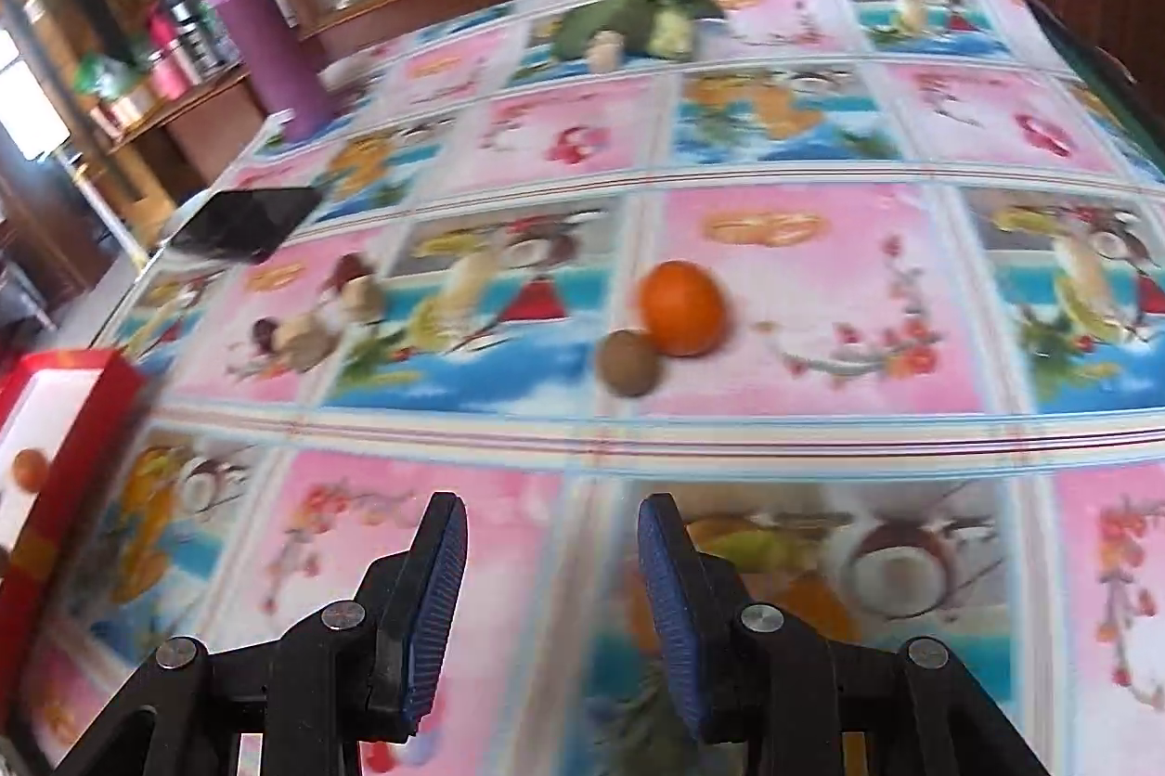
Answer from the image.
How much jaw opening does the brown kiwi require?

22 mm.

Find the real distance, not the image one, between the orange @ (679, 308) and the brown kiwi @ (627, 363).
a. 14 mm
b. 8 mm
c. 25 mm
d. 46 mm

c. 25 mm

